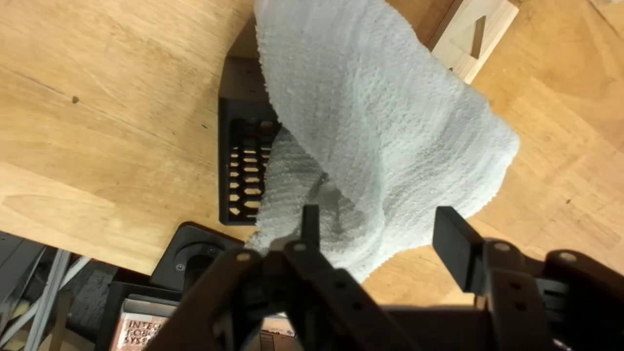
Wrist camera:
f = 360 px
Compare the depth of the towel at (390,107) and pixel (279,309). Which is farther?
The towel at (390,107)
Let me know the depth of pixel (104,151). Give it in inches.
12.4in
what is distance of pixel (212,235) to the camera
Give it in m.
0.364m
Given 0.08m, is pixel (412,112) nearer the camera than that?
Nope
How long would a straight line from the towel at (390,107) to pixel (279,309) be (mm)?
113mm
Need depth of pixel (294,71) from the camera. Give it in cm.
17.1cm
